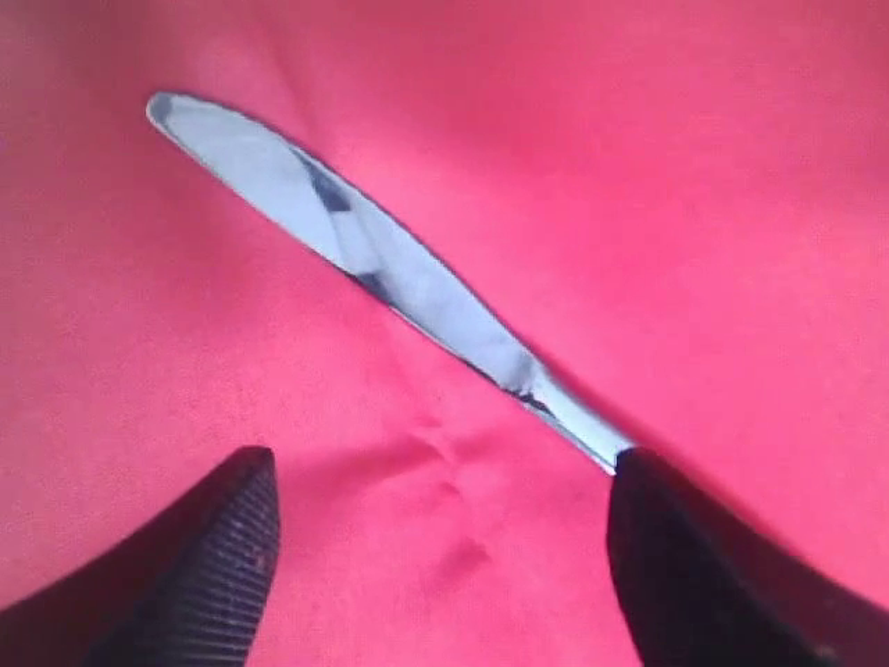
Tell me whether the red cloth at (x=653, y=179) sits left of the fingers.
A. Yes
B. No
B
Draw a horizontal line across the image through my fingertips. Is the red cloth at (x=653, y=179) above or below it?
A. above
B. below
A
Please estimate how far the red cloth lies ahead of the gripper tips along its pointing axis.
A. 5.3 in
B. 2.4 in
B
